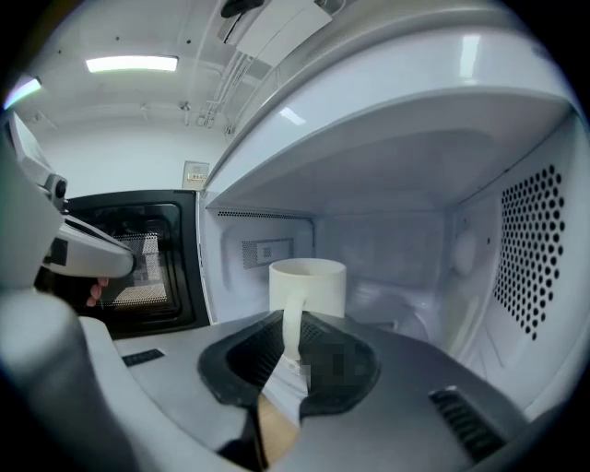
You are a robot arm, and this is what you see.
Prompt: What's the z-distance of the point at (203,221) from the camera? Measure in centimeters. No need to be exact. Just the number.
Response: 18

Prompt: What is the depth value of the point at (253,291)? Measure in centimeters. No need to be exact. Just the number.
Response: 25

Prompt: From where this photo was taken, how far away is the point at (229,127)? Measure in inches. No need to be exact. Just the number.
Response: 86

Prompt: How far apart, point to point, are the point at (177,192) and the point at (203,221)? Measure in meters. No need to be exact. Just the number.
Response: 0.06

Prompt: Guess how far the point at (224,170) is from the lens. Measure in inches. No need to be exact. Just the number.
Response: 4

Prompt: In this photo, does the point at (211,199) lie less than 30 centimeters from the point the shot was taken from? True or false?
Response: True

